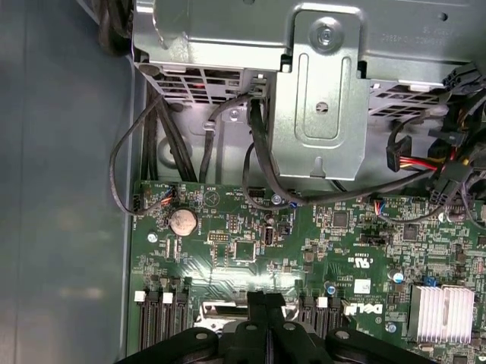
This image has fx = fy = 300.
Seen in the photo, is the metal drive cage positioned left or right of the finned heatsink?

left

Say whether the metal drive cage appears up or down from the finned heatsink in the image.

up

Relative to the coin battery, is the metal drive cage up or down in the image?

up

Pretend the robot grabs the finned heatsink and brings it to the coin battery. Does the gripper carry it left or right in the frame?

left

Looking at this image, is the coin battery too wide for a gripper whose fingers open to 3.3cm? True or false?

False

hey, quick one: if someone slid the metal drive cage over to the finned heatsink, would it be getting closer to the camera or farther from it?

farther

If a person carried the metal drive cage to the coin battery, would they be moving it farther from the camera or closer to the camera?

farther

